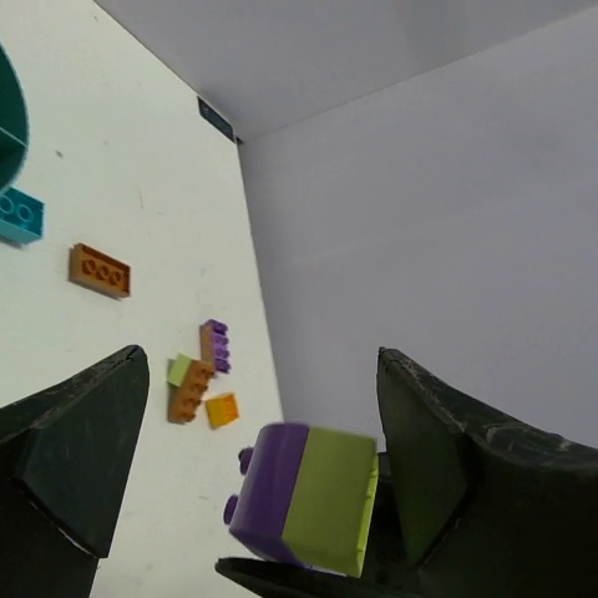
### What's the span of the lime green lego seen at 328,520 along its longest direction?
[1] 107 mm [2] 61 mm [3] 20 mm [4] 34 mm
4

### Give me the depth of the lime green lego seen at 328,520.
[1] 59 mm [2] 13 mm [3] 28 mm [4] 123 mm
4

### distance from camera to the small teal brick seen at 11,217?
[1] 361 mm [2] 177 mm
1

### How wide is the lime green lego seen at 328,520, for grasping purposes? I need it in millimetres.
20 mm.

### Estimate how far from the lens the purple plastic brick seen at 261,507 is.
[1] 219 mm [2] 130 mm [3] 370 mm
2

### Give me the range from the camera to the orange plastic brick seen at 95,270.
[1] 436 mm [2] 103 mm [3] 896 mm [4] 212 mm
1

